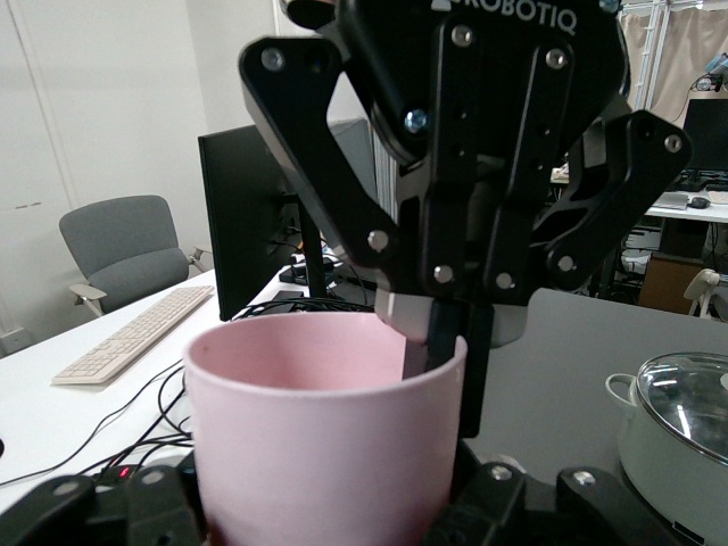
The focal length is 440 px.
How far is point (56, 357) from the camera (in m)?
0.976
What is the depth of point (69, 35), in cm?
189.6
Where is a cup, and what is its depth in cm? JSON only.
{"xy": [322, 449], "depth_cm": 8.5}
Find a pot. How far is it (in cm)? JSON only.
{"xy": [673, 435], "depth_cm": 50.6}
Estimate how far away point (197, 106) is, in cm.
246.3
